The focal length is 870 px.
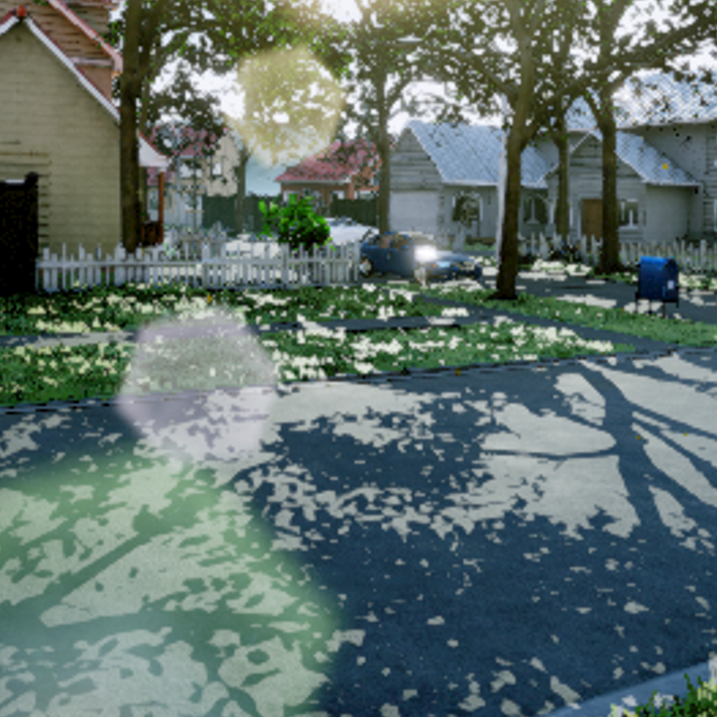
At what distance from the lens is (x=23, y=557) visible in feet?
18.4

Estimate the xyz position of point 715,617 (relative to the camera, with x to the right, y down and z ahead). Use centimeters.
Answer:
(200, 142, 560)

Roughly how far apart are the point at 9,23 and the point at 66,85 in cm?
203

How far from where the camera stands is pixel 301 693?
4.42 metres

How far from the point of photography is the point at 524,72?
19738 mm

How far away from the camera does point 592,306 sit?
801 inches

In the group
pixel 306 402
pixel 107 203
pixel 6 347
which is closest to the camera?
pixel 306 402

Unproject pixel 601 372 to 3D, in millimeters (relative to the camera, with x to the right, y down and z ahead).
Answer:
(3347, 81, 13070)

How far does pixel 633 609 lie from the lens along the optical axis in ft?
18.4

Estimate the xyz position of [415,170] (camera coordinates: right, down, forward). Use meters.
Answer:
(2.97, -10.47, 47.36)

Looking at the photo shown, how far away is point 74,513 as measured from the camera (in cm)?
639

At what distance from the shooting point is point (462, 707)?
446 centimetres

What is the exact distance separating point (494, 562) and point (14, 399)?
592 cm

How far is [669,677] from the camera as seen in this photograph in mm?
4916

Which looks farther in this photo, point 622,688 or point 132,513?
point 132,513

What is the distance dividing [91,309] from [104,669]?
40.3 ft

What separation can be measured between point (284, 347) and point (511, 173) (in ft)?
30.5

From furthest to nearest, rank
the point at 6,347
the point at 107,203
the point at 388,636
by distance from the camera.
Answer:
1. the point at 107,203
2. the point at 6,347
3. the point at 388,636

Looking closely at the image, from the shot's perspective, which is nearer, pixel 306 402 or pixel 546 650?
pixel 546 650

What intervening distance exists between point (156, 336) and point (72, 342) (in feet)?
4.56

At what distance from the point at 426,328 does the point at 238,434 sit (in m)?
7.86

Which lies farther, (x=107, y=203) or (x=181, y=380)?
(x=107, y=203)

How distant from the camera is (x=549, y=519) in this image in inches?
275
